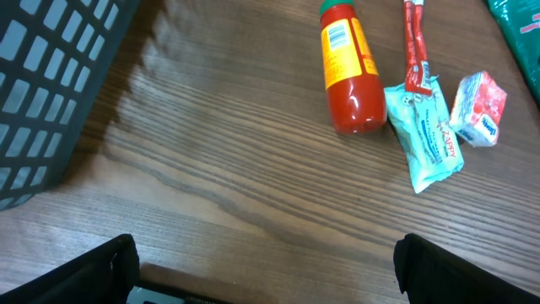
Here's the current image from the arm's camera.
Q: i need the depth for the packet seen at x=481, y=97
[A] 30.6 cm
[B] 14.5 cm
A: A
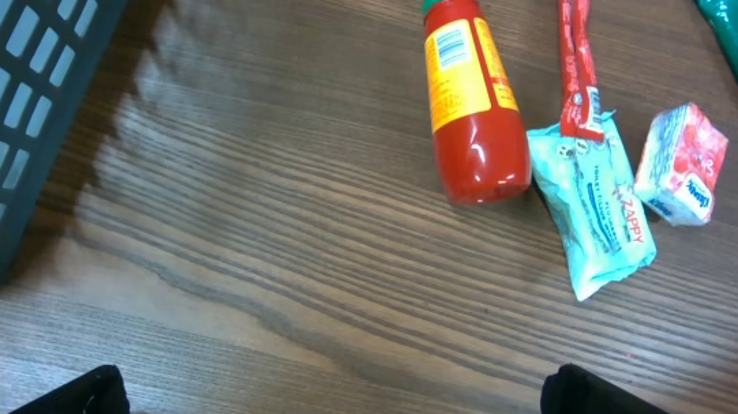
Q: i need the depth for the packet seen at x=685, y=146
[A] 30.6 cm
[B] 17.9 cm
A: A
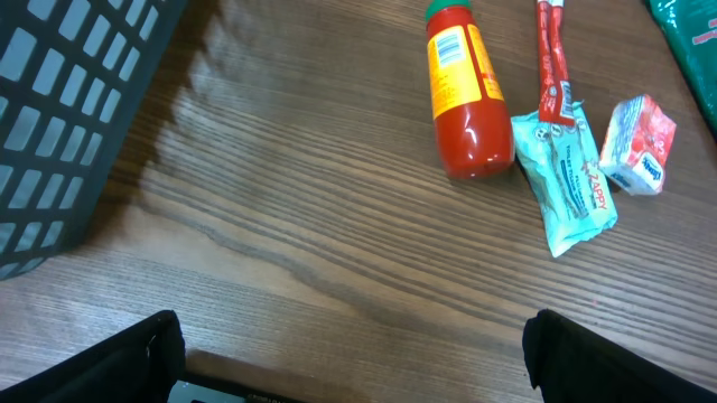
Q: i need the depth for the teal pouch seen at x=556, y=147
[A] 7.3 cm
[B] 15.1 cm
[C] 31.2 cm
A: C
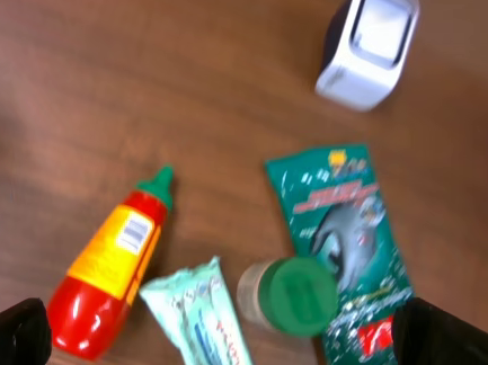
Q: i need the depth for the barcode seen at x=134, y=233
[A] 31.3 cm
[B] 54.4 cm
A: A
